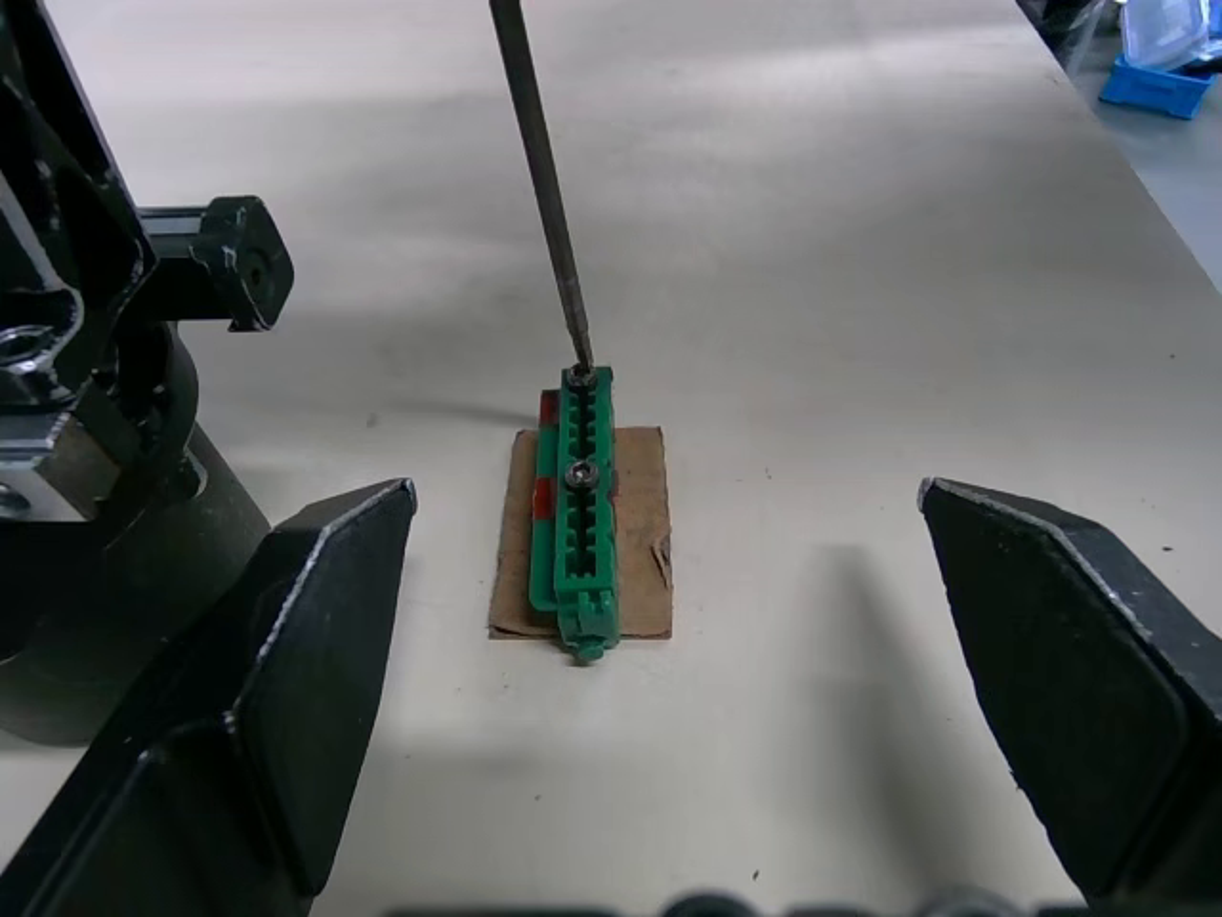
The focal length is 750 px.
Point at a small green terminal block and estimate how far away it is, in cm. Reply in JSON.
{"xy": [575, 587], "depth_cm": 9.8}
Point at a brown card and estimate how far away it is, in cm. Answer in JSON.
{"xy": [642, 511], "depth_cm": 12.0}
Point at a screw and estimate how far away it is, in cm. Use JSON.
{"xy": [583, 472], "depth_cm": 11.1}
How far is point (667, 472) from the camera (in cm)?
12.6
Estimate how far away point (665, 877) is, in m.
0.088
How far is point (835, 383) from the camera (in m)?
0.136
